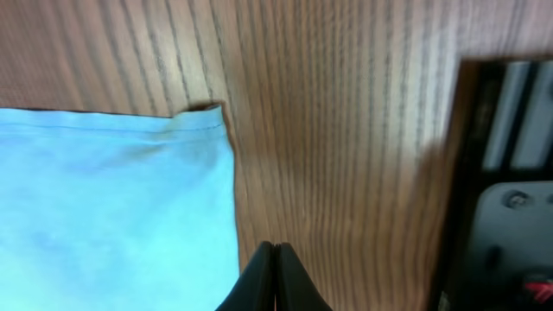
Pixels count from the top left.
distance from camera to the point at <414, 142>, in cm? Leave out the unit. 15.0
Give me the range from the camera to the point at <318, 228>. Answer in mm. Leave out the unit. 173
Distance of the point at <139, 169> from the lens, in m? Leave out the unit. 0.159
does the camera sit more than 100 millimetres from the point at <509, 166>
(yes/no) yes
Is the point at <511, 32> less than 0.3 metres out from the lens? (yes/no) yes
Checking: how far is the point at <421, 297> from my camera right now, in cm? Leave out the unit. 17.1
